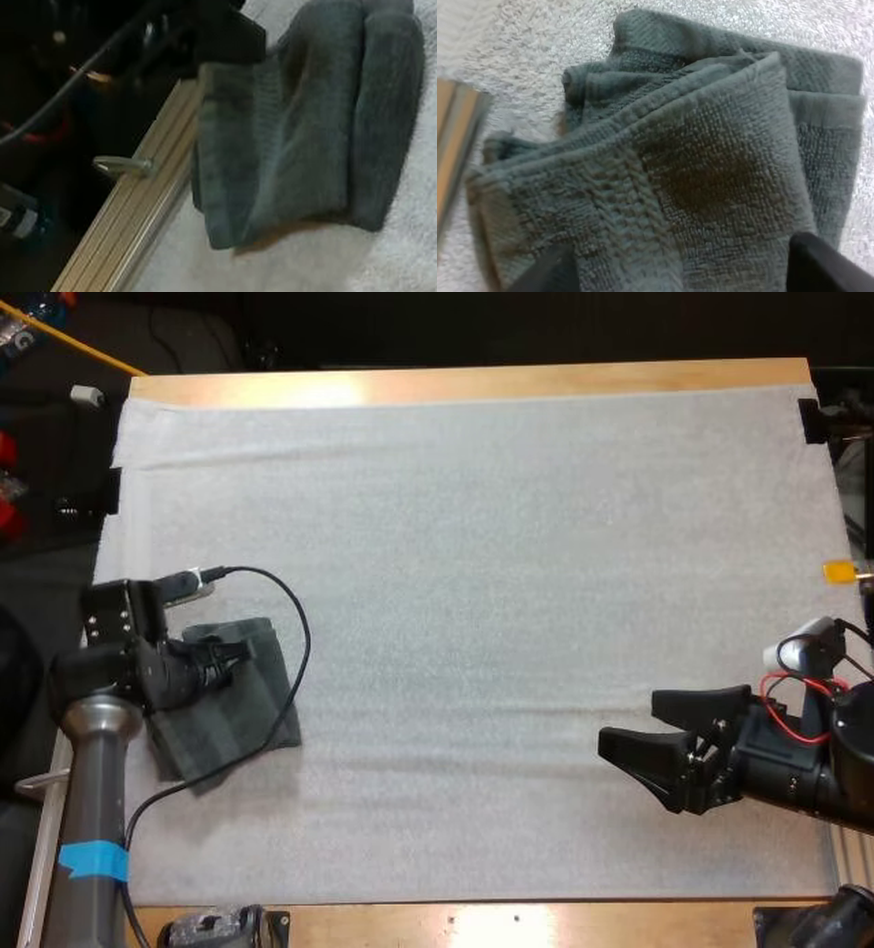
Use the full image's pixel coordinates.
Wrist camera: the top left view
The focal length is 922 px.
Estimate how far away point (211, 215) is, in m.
0.631
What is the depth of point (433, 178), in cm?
53.2
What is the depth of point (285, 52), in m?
0.644
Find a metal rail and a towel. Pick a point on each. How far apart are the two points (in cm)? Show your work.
Metal rail: at (125, 240), depth ≈ 74.1 cm
Towel: at (314, 119), depth ≈ 60.0 cm
Gap across the image ≈ 16.7 cm
Depth gap = 74.1 − 60.0 = 14.1 cm
Total distance = √(gap across the image² + depth gap²) = √(16.7² + 14.1²) = 21.9 cm
